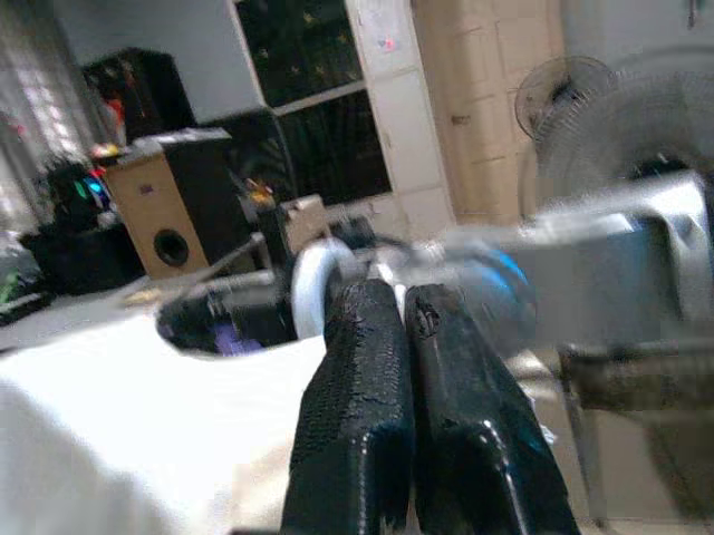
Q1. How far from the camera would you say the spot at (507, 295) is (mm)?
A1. I'd estimate 181mm.

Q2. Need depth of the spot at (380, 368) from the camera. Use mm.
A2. It's about 64mm away.

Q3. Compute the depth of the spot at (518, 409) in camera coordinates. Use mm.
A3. About 62mm.

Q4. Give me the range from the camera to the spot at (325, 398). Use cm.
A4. 6.3cm or so.

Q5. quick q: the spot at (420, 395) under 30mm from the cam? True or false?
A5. false

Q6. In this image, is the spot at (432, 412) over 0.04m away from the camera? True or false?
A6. true

